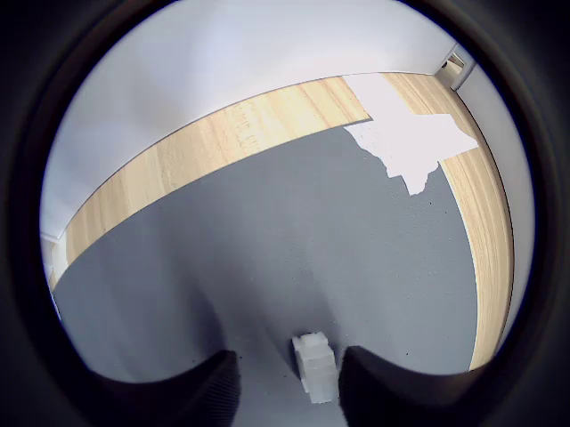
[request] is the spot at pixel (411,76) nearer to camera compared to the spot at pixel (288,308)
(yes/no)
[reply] No
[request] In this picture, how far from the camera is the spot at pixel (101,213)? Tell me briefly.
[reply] Roughly 9.1 centimetres from the viewpoint.
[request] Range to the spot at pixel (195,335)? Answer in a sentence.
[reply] Its depth is about 8.5 centimetres.
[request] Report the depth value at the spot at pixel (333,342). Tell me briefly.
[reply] Approximately 8.9 centimetres.
